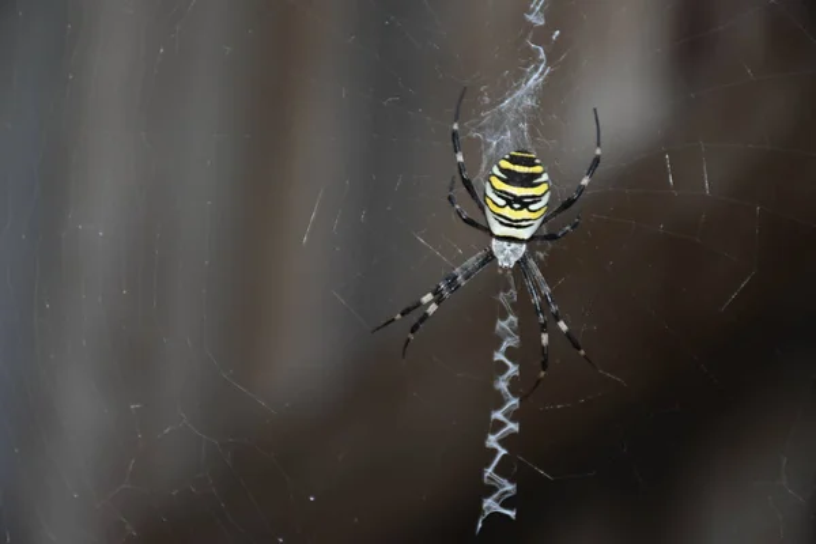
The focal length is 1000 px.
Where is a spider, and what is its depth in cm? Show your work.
Position in the image: (510, 234)
Endpoints: (524, 150), (524, 397)
Apparent size = 397 - 150 = 247 px
Actual size ≈ 3.2 cm
Distance = focal length × actual size / apparent size = 1000 × 3.2 / 247 = 13.0 cm
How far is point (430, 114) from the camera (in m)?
0.143
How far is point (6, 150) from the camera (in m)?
0.169
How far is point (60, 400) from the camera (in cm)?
16.0
